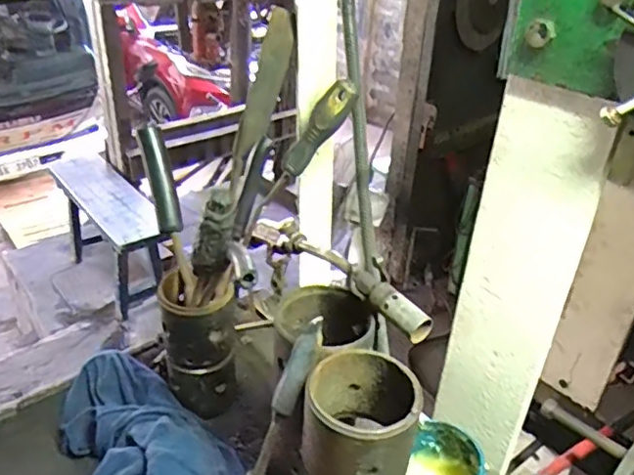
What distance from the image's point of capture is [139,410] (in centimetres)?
63.4

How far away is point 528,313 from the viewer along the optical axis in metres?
0.717

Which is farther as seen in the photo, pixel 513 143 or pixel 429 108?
pixel 429 108

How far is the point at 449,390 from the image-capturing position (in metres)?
0.851

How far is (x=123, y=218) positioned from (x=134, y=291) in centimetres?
37.7

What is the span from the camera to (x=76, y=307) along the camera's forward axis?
247.7 cm

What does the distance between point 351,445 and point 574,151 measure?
37.8 cm

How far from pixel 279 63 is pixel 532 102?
10.44 inches

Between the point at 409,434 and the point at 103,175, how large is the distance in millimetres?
2385

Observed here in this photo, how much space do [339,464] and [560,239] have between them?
0.370m

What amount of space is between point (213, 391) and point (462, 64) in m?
1.649

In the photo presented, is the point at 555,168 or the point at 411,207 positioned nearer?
the point at 555,168

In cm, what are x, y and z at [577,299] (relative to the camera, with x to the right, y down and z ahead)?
(42.9, 10.2, 97.3)

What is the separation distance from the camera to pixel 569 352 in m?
1.021

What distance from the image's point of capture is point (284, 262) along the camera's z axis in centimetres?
68.8

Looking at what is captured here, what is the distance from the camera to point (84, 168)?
8.434 ft

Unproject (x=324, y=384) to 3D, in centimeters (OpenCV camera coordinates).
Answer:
(0.6, 12.2, 48.8)

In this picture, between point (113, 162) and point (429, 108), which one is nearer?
point (429, 108)

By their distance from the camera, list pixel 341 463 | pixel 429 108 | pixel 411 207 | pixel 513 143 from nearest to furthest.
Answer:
pixel 341 463 < pixel 513 143 < pixel 429 108 < pixel 411 207

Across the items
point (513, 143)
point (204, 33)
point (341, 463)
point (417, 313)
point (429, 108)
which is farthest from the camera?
point (204, 33)

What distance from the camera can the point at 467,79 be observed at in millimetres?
2054

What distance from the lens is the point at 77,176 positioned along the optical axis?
8.565ft

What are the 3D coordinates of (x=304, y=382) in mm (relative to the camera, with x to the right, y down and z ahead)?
(-10, 115, 467)
